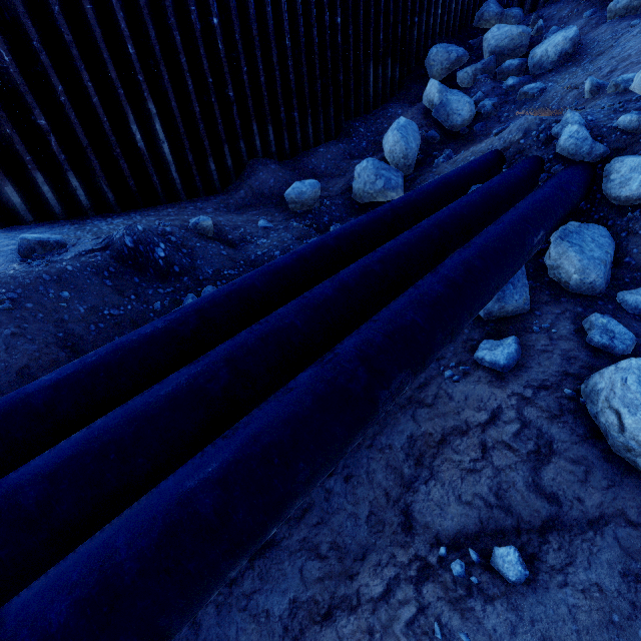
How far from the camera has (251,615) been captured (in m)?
2.90

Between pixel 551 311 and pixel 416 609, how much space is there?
394cm

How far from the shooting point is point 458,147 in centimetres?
952

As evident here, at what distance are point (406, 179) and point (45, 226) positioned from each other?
321 inches

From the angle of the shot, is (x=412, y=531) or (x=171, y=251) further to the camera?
(x=171, y=251)

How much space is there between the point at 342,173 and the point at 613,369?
26.7ft

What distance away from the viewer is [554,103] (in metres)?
8.64

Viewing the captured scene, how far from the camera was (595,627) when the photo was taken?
2.25 m

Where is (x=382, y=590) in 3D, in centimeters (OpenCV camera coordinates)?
(54, 237, 281)

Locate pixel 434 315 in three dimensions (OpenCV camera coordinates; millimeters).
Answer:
(1019, -40, 2873)

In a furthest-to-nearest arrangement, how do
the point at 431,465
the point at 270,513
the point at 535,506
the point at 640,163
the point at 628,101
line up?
the point at 628,101 > the point at 640,163 > the point at 431,465 > the point at 535,506 > the point at 270,513

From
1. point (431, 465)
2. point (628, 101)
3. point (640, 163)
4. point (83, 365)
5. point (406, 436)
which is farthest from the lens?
point (628, 101)

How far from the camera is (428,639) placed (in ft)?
8.09

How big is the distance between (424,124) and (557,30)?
6555mm

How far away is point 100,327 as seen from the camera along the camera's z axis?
4.47 metres

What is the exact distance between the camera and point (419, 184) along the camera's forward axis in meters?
8.13

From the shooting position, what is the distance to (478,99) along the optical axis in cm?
1008

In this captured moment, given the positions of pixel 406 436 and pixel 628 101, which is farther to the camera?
pixel 628 101

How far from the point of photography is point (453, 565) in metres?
2.73

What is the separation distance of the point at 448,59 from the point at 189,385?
14.3 metres

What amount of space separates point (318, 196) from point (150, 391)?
6560mm

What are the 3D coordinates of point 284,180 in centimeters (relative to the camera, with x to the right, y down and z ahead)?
(-96, -377, 864)
